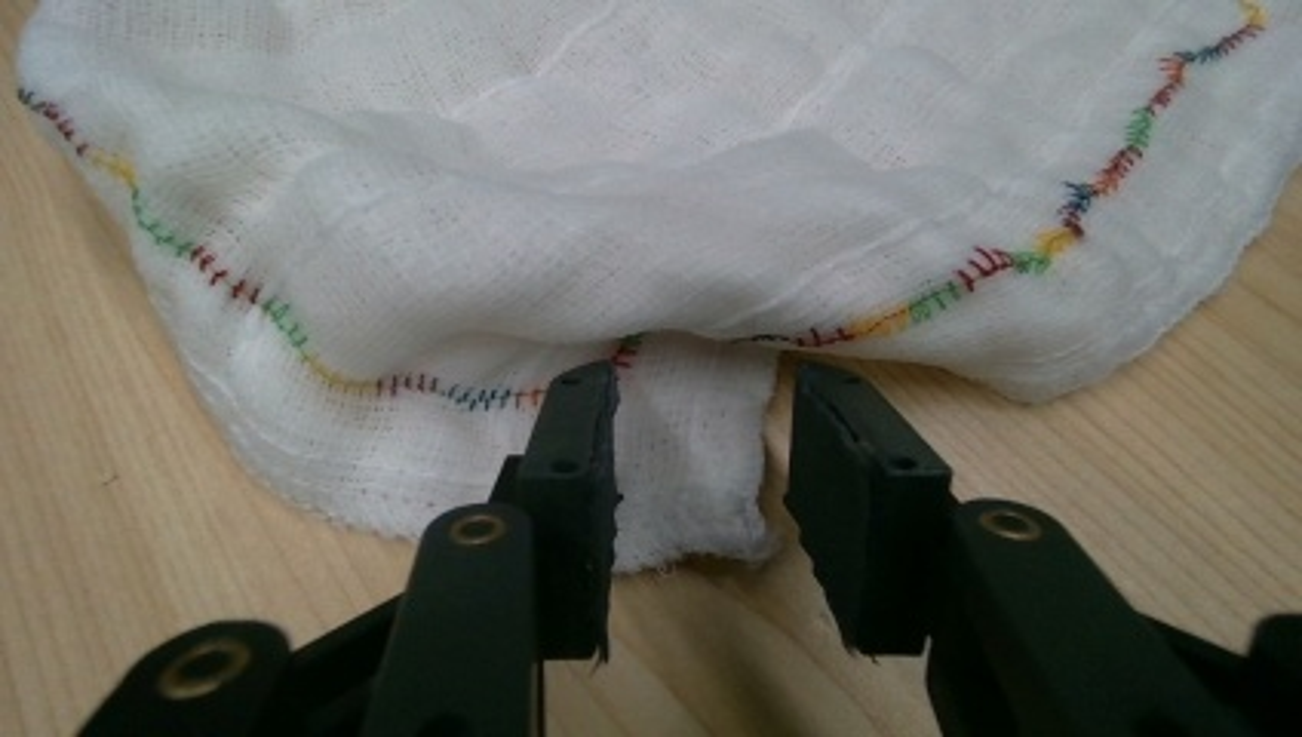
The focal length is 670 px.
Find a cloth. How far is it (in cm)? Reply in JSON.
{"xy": [452, 198], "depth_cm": 8.6}
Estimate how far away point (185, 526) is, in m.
0.108
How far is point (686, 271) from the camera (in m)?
0.101
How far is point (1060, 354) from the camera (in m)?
0.119
